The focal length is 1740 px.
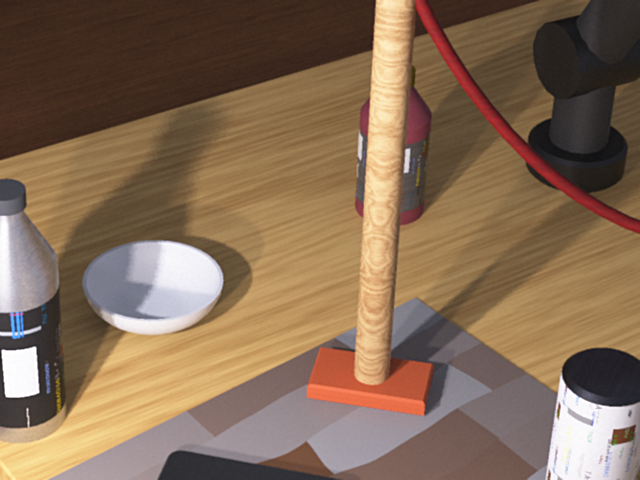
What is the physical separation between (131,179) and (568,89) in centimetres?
42.2

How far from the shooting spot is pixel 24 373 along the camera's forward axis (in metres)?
1.31

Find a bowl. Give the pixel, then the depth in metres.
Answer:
[153, 286], 1.518 metres

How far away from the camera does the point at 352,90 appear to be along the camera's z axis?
1828mm

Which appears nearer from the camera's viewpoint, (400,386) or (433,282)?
(400,386)

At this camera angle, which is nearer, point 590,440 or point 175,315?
point 590,440

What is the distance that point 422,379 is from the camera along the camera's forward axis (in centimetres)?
140.4

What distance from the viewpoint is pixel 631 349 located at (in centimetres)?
147.5

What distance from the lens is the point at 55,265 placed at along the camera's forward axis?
4.235ft

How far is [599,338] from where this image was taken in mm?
1486

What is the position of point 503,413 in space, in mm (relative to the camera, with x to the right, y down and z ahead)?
(147, 139, 1396)

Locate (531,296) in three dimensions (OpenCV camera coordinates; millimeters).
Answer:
(186, 50, 1533)

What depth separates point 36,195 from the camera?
1.64 metres

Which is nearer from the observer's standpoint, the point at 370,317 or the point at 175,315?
the point at 370,317

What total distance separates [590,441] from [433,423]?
0.567ft

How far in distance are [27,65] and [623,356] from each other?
2.05 m

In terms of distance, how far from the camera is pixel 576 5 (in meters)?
2.01

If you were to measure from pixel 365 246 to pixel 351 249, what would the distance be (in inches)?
10.04
